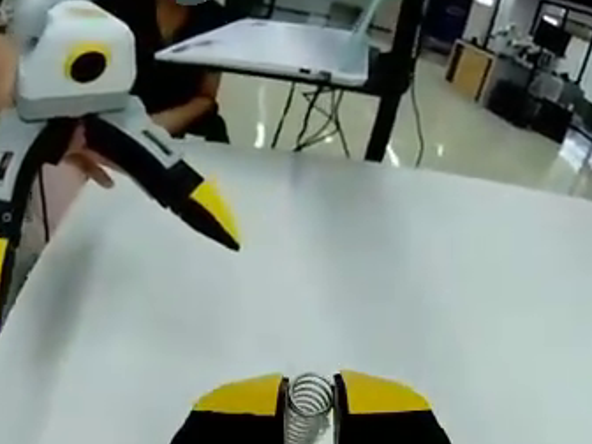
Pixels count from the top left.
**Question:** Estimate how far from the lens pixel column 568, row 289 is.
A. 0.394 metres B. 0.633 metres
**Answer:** A

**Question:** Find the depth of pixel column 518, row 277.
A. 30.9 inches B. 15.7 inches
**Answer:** B

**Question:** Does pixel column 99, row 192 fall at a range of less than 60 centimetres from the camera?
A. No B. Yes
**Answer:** B

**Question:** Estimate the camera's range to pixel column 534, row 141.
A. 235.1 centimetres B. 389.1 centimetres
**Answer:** B

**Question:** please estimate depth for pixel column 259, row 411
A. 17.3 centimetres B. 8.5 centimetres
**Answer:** B

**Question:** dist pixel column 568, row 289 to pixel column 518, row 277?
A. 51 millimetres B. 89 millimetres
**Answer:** B

